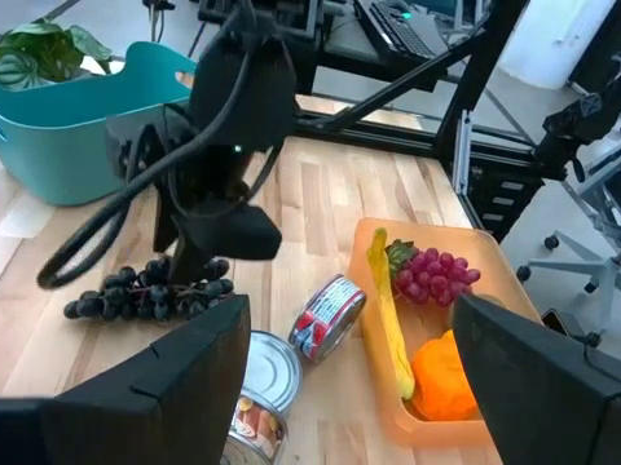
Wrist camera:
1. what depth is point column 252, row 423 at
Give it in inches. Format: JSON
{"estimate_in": 11.2}
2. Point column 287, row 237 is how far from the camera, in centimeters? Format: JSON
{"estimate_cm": 55.7}
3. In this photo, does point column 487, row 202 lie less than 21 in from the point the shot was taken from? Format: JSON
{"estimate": false}
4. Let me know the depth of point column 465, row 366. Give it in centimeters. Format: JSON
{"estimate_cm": 9.9}
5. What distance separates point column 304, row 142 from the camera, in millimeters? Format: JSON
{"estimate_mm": 755}
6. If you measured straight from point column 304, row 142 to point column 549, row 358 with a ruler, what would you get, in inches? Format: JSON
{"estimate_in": 28.0}
